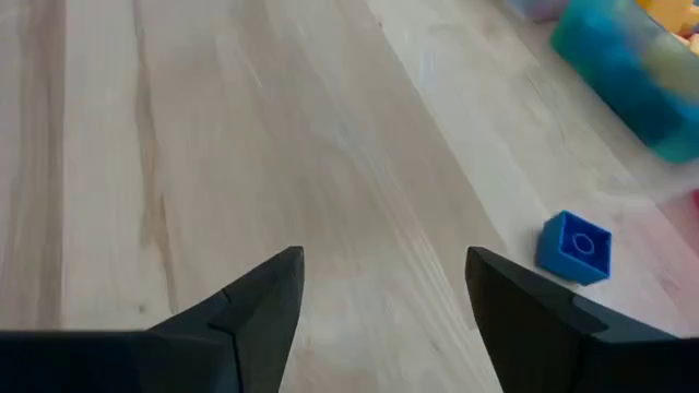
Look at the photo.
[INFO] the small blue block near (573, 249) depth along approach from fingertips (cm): 8.6
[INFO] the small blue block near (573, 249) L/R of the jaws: right
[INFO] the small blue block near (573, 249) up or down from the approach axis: down
